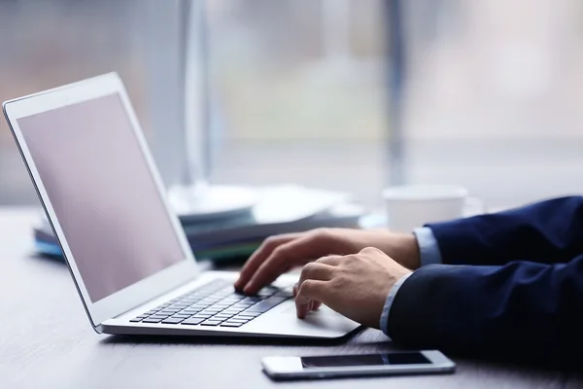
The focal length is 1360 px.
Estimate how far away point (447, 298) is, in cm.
101.4
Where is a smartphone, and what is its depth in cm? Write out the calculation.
Position in the image: (359, 366)
Endpoints: (263, 368), (452, 362)
Apparent size = √((452 - 263)² + (368 - 362)²) = 189 px
Real size ≈ 13.3 cm
Distance = focal length · real size / apparent size = 1360 · 13.3 / 189 = 95.7 cm
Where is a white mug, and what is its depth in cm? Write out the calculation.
Position in the image: (427, 205)
Endpoints: (385, 209), (480, 200)
Apparent size = √((480 - 385)² + (209 - 200)²) = 95 px
Real size ≈ 9.8 cm
Distance = focal length · real size / apparent size = 1360 · 9.8 / 95 = 140.3 cm
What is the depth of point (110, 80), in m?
1.257
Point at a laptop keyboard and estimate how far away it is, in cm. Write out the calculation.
Position in the image: (214, 306)
Endpoints: (130, 320), (291, 295)
Apparent size = √((291 - 130)² + (320 - 295)²) = 163 px
Real size ≈ 13.5 cm
Distance = focal length · real size / apparent size = 1360 · 13.5 / 163 = 112.6 cm
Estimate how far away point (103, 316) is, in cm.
109.2
